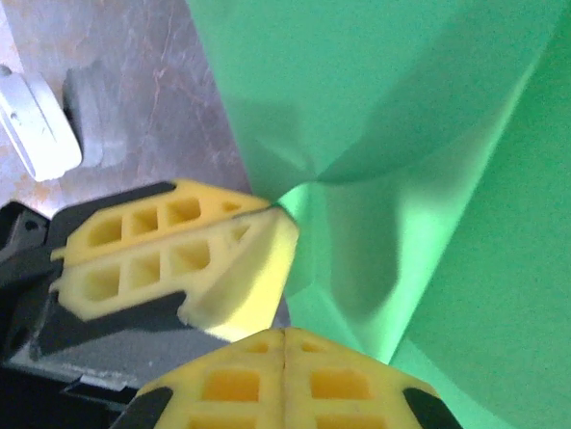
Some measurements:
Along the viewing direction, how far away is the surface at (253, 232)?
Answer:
Approximately 10.2 cm
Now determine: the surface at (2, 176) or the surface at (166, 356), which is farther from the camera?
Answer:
The surface at (2, 176)
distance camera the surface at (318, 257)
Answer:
Approximately 11.3 cm
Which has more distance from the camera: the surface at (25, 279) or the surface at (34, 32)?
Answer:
The surface at (34, 32)
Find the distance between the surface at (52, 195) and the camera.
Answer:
Approximately 58.9 cm
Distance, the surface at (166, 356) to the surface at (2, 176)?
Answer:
Approximately 60.6 cm
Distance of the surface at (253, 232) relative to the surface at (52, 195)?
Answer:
Approximately 60.5 cm
